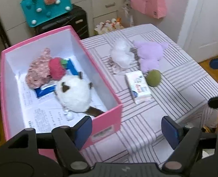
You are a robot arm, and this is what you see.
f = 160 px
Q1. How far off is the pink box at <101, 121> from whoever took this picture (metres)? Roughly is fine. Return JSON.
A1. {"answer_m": 0.26}

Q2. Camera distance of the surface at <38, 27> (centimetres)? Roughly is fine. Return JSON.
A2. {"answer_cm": 88}

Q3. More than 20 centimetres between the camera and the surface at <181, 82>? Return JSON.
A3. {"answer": true}

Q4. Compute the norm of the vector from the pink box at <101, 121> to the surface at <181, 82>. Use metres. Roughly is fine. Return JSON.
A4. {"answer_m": 0.28}

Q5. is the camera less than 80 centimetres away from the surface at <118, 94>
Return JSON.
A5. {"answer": true}

